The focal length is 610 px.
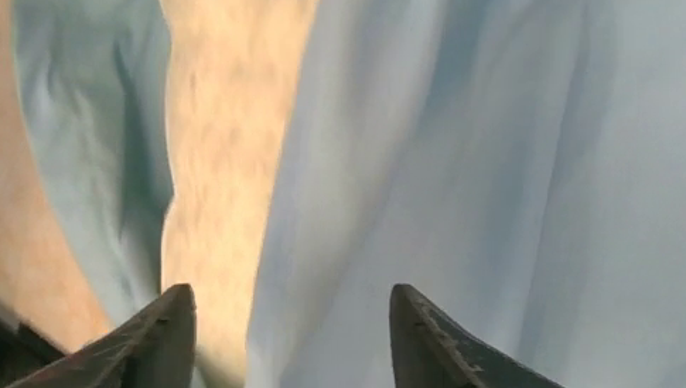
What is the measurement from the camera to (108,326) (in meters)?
0.426

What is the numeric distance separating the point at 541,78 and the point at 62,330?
39.4cm

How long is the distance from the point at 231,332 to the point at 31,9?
8.72 inches

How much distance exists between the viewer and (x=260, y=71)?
248 millimetres

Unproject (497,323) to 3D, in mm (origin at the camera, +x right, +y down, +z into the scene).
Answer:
(57, 49, 231)

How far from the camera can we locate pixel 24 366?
458 mm

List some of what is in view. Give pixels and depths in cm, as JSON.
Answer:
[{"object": "pillowcase", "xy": [586, 122], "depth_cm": 20.8}]

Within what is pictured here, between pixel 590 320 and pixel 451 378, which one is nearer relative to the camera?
pixel 451 378

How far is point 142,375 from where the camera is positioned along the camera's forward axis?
90mm

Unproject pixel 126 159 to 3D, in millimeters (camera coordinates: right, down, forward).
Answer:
(-128, -20, 355)

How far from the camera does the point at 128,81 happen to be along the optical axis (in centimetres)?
36.2

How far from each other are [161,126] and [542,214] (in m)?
0.234

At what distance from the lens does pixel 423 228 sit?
9.28 inches

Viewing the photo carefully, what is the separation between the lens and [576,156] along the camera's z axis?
212mm

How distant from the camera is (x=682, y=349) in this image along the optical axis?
207mm

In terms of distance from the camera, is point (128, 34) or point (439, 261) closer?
point (439, 261)

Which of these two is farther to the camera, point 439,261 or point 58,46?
point 58,46

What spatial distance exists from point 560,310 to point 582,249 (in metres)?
0.024
